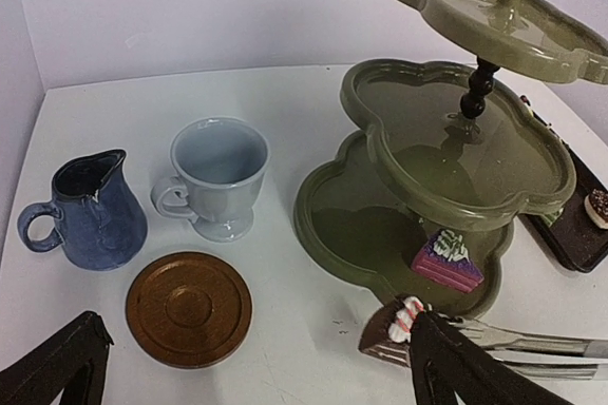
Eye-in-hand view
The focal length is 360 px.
1. Would a small leftward shift of the gripper, as seen by the wrist camera, take it toward or away from the pink cake? Answer in JSON.
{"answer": "away from"}
2. Suppose you trimmed away the right half of the picture. Would most of the pink cake remain? Answer in JSON.
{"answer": "no"}
